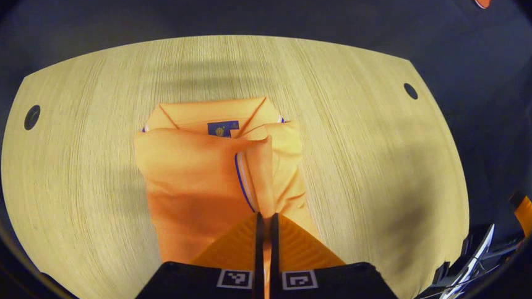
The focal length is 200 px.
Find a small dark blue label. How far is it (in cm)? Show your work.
Location: (223, 128)
Endpoints: (208, 131), (239, 128)
Apparent size = √((239 - 208)² + (131 - 128)²) = 31 px
Physical size ≈ 4.1 cm
Depth = focal length · physical size / apparent size = 200 · 4.1 / 31 = 26.5 cm
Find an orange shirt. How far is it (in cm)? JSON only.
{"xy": [205, 179], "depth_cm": 21.1}
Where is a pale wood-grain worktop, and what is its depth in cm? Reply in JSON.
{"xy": [365, 155], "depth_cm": 29.2}
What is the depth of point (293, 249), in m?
0.096
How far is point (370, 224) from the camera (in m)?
0.250
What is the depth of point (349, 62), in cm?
36.3
